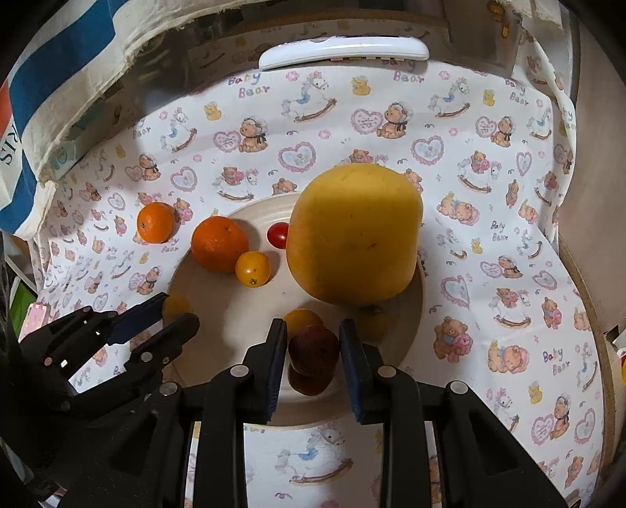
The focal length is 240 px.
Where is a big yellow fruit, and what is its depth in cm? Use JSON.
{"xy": [355, 223], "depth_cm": 10.8}
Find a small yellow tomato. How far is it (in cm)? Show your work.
Pixel: (253, 269)
Opposite edges: (253, 251), (253, 287)
Size in the image = 287 − 251 = 36 px
Real size ≈ 2.7 cm
Distance = focal length × real size ÷ size in the image = 240 × 2.7 ÷ 36 = 18.0 cm
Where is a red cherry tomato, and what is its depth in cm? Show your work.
Pixel: (277, 233)
Opposite edges: (275, 247), (278, 222)
Size in the image = √((278 − 275)² + (247 − 222)²) = 25 px
Real size ≈ 2.1 cm
Distance = focal length × real size ÷ size in the image = 240 × 2.1 ÷ 25 = 20.2 cm
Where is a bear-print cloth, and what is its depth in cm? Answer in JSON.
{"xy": [485, 147], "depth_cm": 18.1}
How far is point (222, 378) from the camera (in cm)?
7.3
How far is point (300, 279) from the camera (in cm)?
13.6
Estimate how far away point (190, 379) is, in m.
0.129
